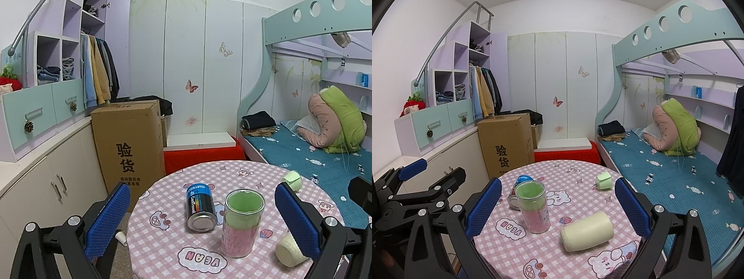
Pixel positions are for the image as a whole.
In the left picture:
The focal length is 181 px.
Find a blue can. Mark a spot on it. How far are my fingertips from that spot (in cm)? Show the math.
Where the fingertips would meet: pixel (201, 180), depth ≈ 13.1 cm
Blue can: pixel (200, 208), depth ≈ 35.9 cm
Ahead = object depth - fingertip depth = 35.9 - 13.1 = 22.8 cm
Right of the fingertips ≈ -0.1 cm
Down from the fingertips ≈ 12.2 cm
Straight-line distance = sqrt(ahead^2 + right^2 + down^2) = sqrt(22.8^2 + (-0.1)^2 + 12.2^2) = 25.9 cm
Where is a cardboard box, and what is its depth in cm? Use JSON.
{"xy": [128, 145], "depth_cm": 112.7}
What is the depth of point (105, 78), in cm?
122.4
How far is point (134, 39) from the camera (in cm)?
153.1
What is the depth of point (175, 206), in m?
0.454
